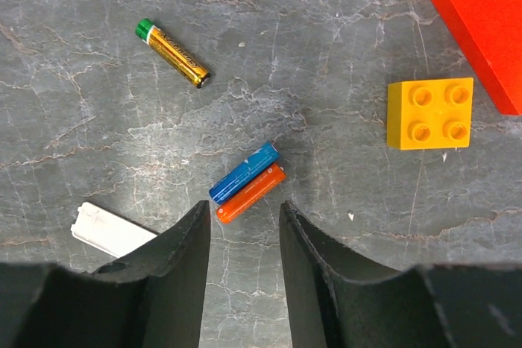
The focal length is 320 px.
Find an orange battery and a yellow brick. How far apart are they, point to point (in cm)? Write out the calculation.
Orange battery: pixel (270, 176), depth ≈ 16.8 cm
Yellow brick: pixel (430, 102), depth ≈ 14.3 cm
Gap in the image plane ≈ 7.7 cm
Depth gap = 16.8 − 14.3 = 2.5 cm
Straight-line distance = √(gap in the image plane² + depth gap²) = √(7.7² + 2.5²) = 8.1 cm
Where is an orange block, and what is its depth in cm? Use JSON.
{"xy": [494, 27], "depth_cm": 14.4}
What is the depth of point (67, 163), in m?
0.18
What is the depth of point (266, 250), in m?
0.18
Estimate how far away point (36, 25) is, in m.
0.17
